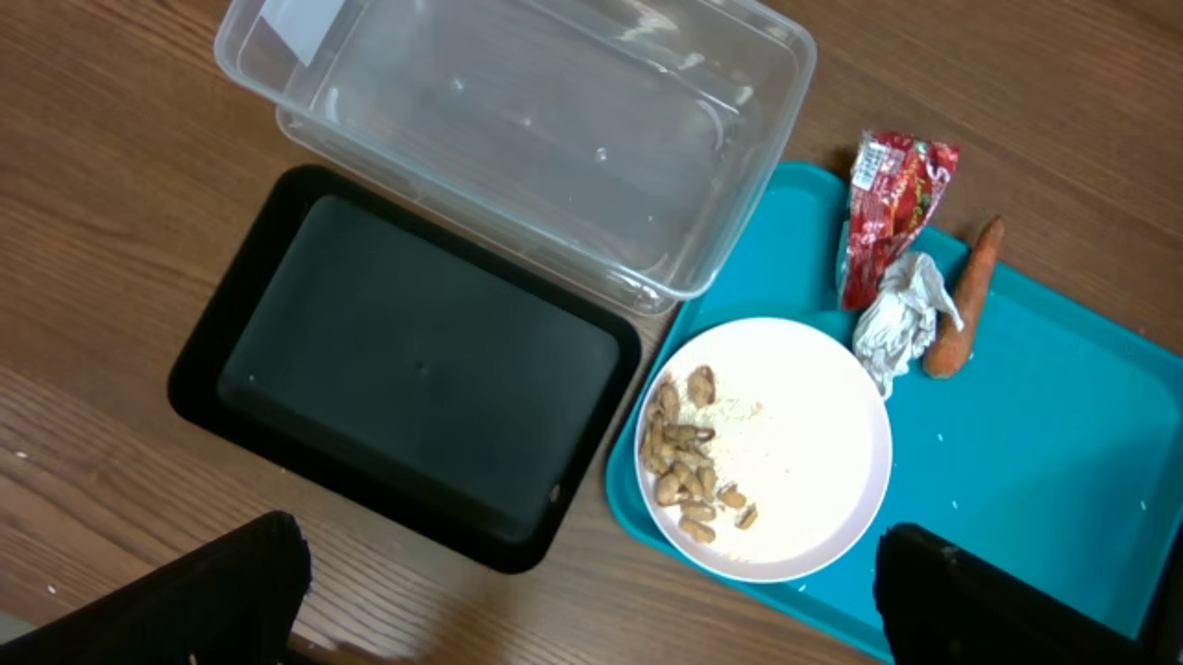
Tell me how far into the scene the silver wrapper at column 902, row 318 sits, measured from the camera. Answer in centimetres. 42
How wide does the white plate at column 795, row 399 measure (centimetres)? 19
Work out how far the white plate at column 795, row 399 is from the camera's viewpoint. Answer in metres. 0.44
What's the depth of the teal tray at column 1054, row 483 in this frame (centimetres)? 46
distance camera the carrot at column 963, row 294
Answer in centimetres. 44
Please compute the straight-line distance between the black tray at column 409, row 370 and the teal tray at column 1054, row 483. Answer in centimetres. 50
